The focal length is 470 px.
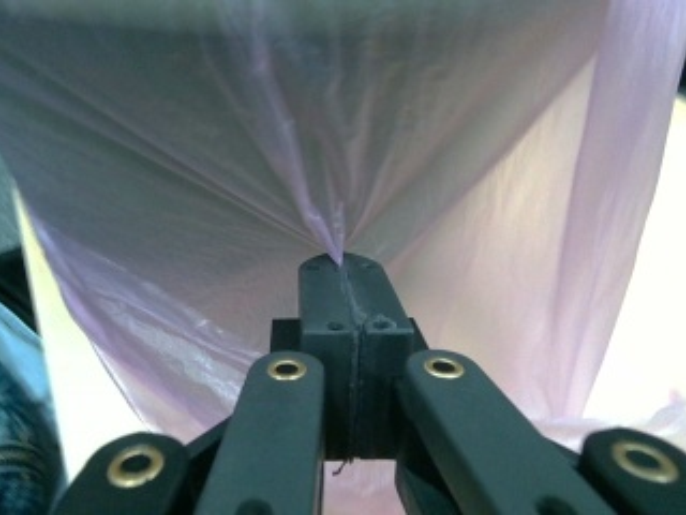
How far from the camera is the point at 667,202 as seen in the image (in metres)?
0.369

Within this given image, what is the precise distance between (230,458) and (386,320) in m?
0.038

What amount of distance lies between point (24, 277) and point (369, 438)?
0.353 meters

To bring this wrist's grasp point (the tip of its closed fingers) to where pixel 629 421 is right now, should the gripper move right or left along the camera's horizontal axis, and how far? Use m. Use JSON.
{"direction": "right", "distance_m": 0.141}

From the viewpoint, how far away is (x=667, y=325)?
28.6 cm

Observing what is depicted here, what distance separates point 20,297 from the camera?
319mm

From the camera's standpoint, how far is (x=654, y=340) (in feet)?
0.906

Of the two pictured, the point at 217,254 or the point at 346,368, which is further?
the point at 217,254

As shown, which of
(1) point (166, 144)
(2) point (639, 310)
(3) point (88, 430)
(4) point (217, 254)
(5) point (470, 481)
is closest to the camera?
(5) point (470, 481)

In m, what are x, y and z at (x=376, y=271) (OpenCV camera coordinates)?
(0.007, 0.003, 0.108)

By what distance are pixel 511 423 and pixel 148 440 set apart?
0.147ft

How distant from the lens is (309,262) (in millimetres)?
117

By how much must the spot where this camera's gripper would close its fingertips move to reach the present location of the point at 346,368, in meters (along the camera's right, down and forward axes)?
(0.002, 0.012, -0.034)

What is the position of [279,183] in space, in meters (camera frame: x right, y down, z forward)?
(-0.016, -0.018, 0.114)

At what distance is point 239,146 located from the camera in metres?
0.106

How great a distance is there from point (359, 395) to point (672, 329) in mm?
276

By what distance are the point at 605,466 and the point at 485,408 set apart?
0.046ft

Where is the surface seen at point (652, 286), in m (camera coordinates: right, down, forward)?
(0.191, 0.018, 0.306)

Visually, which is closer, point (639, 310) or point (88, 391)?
point (88, 391)

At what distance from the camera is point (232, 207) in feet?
0.390

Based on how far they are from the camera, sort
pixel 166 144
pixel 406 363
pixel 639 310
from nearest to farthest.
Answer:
pixel 406 363, pixel 166 144, pixel 639 310

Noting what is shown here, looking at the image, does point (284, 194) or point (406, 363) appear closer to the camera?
point (406, 363)

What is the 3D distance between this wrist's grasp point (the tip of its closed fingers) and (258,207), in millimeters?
29

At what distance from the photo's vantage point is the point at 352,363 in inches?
3.11

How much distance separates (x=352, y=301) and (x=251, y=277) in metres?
0.058

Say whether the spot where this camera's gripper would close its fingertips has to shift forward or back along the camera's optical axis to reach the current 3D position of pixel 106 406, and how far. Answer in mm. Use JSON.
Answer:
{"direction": "forward", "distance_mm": 98}

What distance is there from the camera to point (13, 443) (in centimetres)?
22.8
